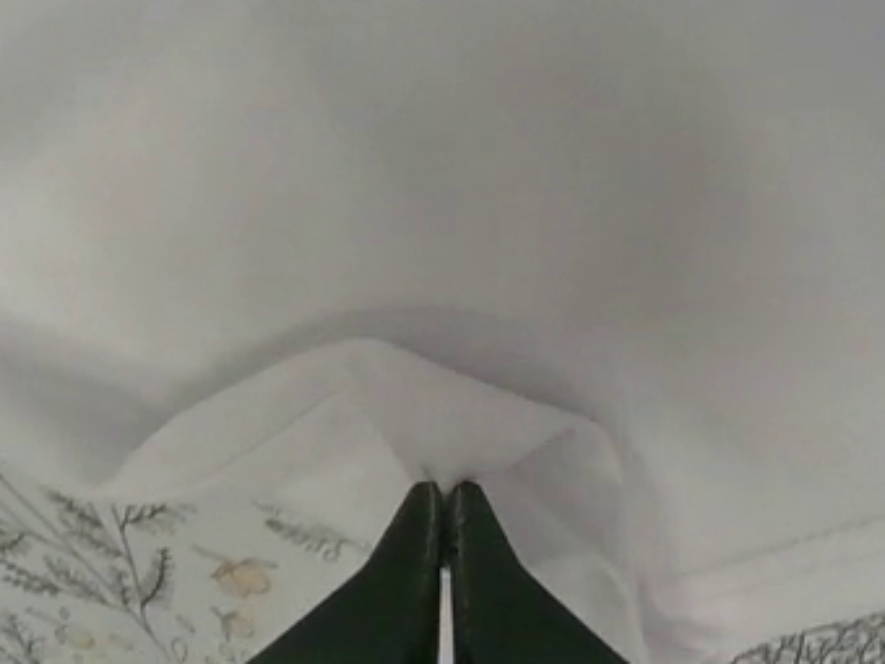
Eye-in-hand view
From the end effector fingertips to the plain white soft cloth t-shirt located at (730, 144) it is 63 millimetres.
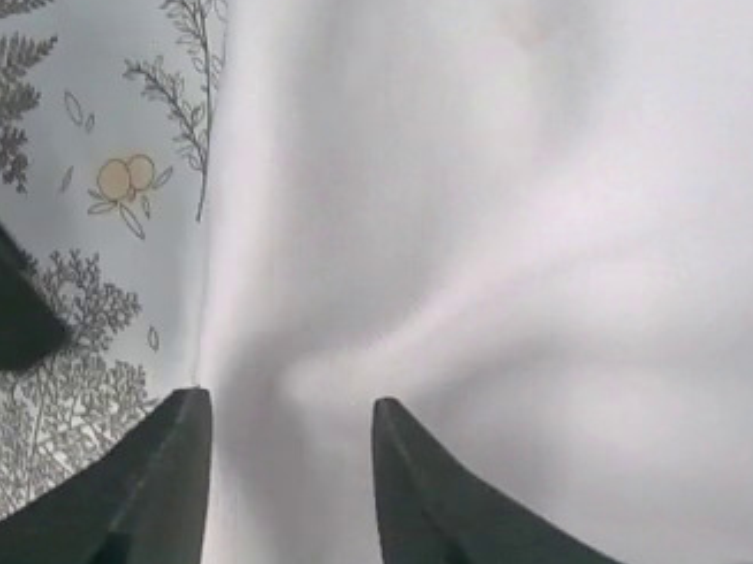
From the end effector fingertips to the plain white soft cloth t-shirt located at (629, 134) it is 78 millimetres.
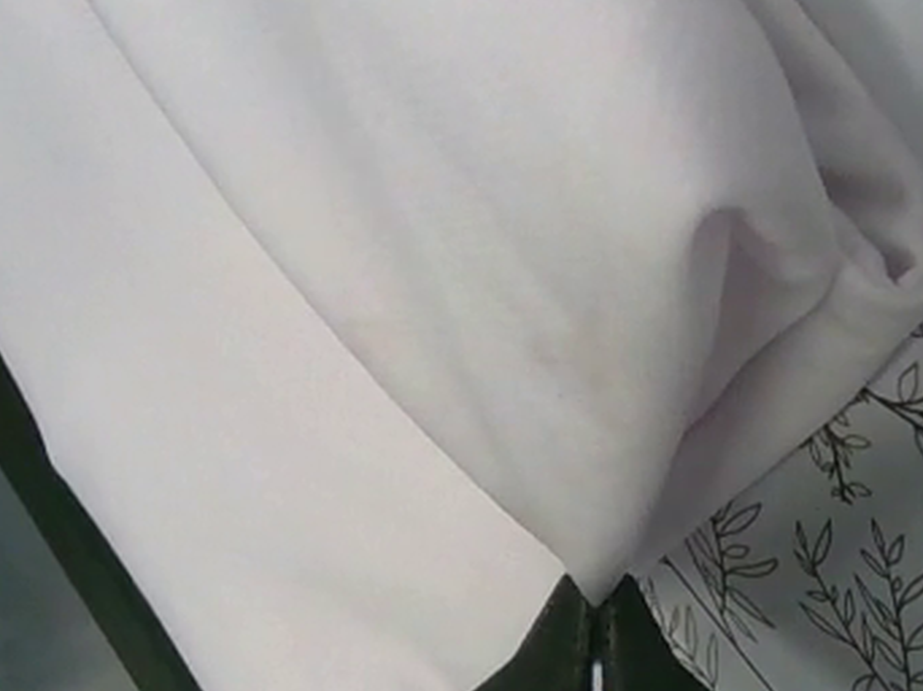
From the end effector fingertips to the plain white soft cloth t-shirt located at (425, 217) it is 56 millimetres.
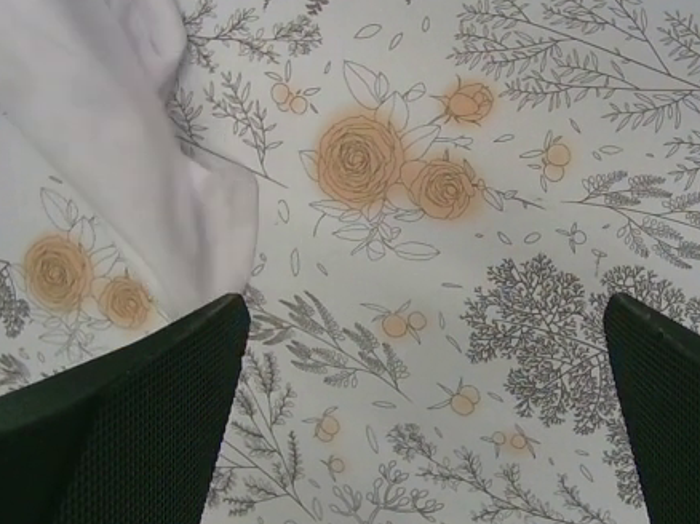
From the end effector fingertips to the plain white soft cloth t-shirt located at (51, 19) it is 221 millimetres.
